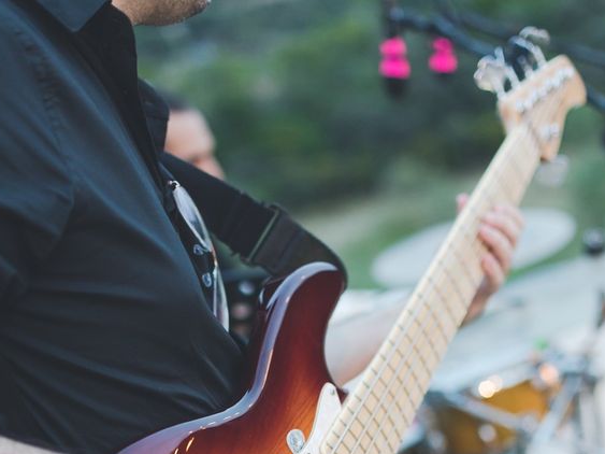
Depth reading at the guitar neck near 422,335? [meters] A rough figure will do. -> approximately 1.5 meters
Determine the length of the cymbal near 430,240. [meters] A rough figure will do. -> approximately 0.5 meters
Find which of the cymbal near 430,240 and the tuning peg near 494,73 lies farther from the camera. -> the cymbal
